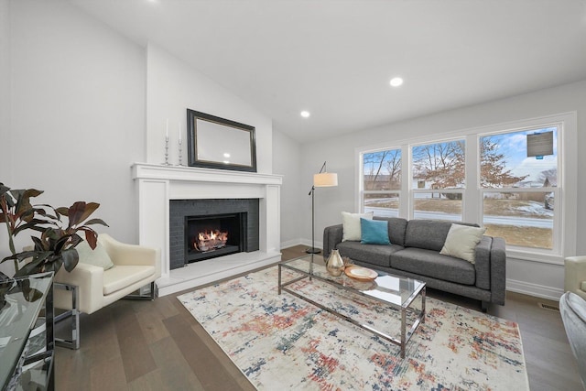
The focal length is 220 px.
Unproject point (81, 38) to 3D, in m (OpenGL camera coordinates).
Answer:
(-2.37, 1.75, -2.50)

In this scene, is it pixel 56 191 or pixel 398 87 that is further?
pixel 398 87

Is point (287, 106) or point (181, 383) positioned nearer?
point (181, 383)

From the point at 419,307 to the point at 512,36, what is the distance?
103 inches

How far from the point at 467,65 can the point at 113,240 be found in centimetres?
418

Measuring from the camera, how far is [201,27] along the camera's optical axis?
2.49 metres

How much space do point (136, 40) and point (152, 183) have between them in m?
1.84

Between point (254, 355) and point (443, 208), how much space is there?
3219 millimetres

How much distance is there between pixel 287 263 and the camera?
8.38 ft

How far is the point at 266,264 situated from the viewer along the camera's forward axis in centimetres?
362

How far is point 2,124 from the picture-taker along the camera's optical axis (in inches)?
78.0

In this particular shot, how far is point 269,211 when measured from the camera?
3.90 m

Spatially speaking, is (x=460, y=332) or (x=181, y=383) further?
(x=460, y=332)

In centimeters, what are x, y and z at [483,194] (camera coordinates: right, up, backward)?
(256, 1, -300)

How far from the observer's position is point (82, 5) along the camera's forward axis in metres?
2.47

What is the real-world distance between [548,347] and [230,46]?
4.09 metres

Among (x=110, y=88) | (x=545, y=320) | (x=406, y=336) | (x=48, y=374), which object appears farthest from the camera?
(x=110, y=88)

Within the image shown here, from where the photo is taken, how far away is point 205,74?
326 centimetres

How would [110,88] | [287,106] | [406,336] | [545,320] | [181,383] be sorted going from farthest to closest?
[287,106], [110,88], [545,320], [406,336], [181,383]

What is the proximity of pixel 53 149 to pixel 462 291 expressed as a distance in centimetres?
447

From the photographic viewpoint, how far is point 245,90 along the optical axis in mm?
3434

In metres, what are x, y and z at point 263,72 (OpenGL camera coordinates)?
(-0.40, 1.65, -3.00)

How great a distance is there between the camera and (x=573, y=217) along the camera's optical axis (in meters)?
2.39
